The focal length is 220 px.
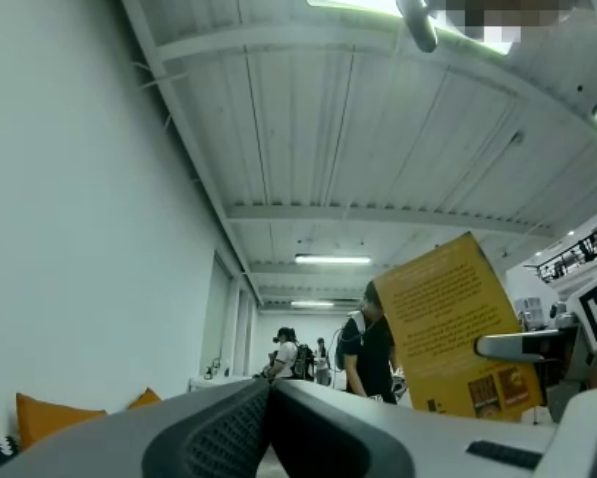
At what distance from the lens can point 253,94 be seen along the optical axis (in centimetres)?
164.4

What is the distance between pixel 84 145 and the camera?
0.801m

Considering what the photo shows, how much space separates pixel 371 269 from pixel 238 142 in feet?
12.301

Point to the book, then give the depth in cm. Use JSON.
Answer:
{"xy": [446, 324], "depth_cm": 25.9}

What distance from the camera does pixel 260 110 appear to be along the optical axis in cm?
177.9

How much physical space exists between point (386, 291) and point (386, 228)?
3.328 meters

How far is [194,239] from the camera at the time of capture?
224.2cm

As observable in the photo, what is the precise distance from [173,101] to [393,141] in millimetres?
1928

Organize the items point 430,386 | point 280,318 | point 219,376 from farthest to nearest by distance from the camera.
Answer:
point 280,318 > point 219,376 > point 430,386

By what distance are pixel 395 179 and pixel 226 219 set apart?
6.856ft

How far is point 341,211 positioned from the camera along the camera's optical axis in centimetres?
291.4

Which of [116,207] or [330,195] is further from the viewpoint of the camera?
[330,195]

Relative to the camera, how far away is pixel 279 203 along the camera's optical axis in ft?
9.518

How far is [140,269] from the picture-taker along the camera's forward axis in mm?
1283

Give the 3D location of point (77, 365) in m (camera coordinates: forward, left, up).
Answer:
(0.640, 1.045, -0.573)

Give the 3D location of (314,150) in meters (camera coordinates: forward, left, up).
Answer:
(2.182, -0.168, 0.878)

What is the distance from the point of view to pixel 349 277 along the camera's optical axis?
499.9cm
